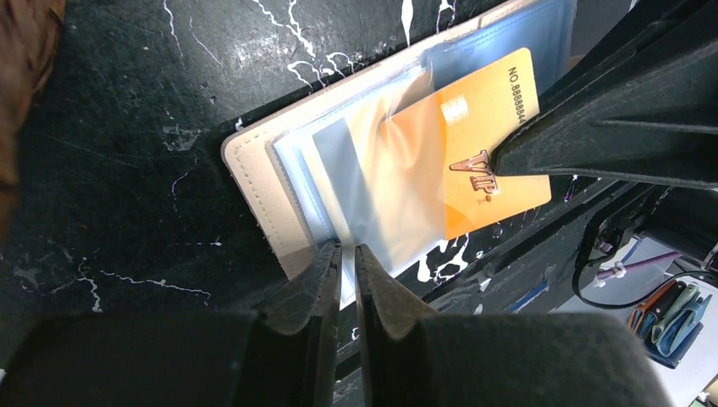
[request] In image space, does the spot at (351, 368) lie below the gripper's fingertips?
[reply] Yes.
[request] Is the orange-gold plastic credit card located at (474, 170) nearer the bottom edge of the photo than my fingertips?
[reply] No.
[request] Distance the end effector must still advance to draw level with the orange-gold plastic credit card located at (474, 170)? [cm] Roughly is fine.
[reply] Still 3cm.
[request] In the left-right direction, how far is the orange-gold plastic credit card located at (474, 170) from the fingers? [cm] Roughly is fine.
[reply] My estimate is 5cm right.
